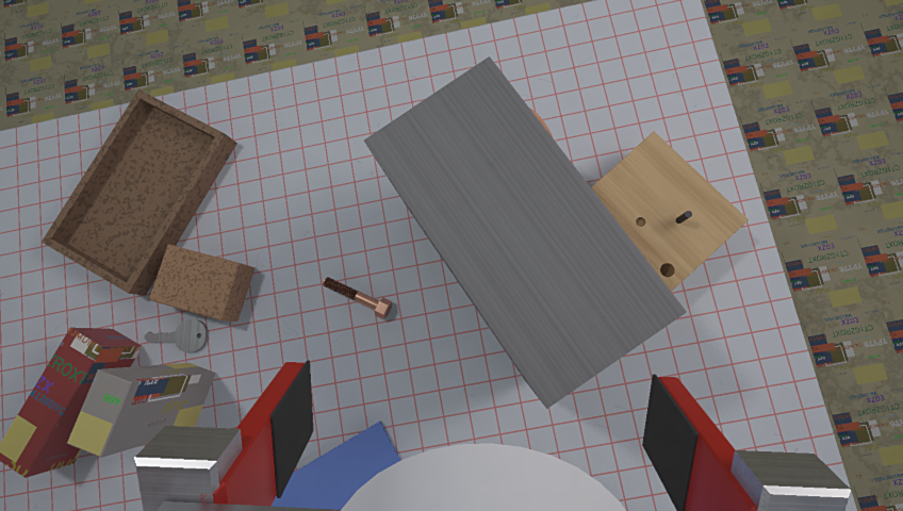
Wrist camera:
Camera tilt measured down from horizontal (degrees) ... 79
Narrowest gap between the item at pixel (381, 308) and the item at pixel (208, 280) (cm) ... 6
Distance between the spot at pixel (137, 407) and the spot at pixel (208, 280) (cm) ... 10
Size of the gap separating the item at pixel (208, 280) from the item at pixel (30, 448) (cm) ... 4
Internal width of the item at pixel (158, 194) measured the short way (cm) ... 7
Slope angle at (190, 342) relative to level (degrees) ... 0
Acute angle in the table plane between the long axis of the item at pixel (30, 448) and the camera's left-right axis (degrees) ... 63
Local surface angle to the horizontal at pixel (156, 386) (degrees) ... 90
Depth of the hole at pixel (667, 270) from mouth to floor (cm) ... 1
